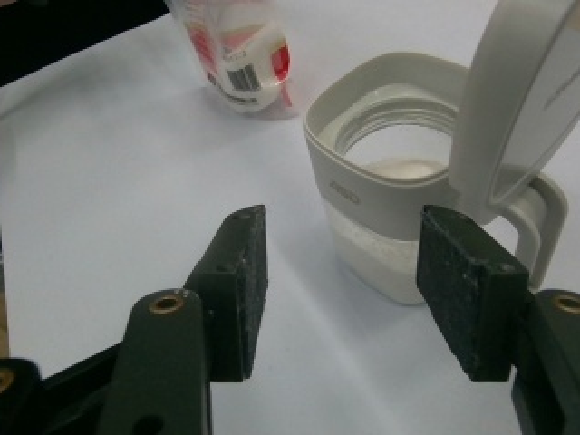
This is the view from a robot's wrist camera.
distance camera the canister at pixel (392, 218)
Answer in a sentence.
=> The camera is 0.15 metres from the canister at pixel (392, 218).
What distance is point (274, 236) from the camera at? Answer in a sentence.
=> That's 0.27 metres.
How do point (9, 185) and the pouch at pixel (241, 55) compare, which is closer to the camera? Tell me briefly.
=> The pouch at pixel (241, 55), by the look of it.
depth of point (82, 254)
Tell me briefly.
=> 0.30 metres, roughly.
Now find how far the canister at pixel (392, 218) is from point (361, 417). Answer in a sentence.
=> I'd say 0.10 metres.
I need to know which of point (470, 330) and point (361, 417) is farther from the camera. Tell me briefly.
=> Probably point (361, 417).
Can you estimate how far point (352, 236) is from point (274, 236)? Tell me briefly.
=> Close to 0.08 metres.
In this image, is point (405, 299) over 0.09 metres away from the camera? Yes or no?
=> yes
